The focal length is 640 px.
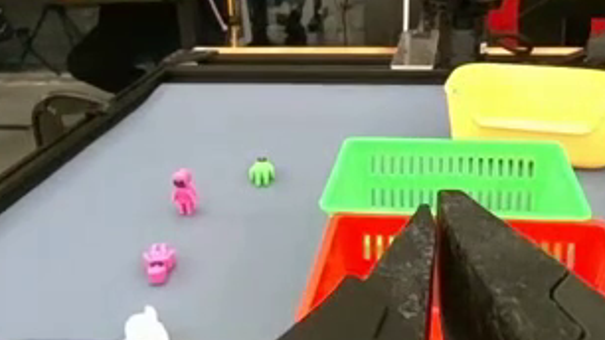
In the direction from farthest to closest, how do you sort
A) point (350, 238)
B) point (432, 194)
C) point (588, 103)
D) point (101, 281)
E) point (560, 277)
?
1. point (588, 103)
2. point (432, 194)
3. point (101, 281)
4. point (350, 238)
5. point (560, 277)

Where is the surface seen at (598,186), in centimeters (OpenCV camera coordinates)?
(23.4, 1.4, 48.9)

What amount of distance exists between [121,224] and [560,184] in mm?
314

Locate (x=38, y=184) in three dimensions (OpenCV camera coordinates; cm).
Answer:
(-22.1, 1.1, 56.3)

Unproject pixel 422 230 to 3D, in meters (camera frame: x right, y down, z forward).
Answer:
(0.017, 0.008, 0.089)

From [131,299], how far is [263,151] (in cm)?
22.3

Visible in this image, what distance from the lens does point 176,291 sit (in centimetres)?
41.3

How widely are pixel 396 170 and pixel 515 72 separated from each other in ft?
0.676

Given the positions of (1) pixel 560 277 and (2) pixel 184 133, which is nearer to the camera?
(1) pixel 560 277

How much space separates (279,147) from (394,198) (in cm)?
16.6

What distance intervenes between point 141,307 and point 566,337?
0.368 metres

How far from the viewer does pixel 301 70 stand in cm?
77.9

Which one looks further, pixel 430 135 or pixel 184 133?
pixel 184 133

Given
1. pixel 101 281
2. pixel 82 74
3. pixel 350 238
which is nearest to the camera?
pixel 350 238

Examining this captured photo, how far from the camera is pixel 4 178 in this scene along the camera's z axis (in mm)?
546

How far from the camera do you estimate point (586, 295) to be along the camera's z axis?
0.223ft

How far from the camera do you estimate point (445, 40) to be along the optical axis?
731mm

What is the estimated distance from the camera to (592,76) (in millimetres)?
553

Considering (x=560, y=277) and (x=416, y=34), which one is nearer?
(x=560, y=277)

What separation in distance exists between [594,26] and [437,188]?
0.704m

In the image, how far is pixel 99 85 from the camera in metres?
2.672

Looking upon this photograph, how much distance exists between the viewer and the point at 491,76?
1.972 feet

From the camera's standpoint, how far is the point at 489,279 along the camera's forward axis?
0.239 feet
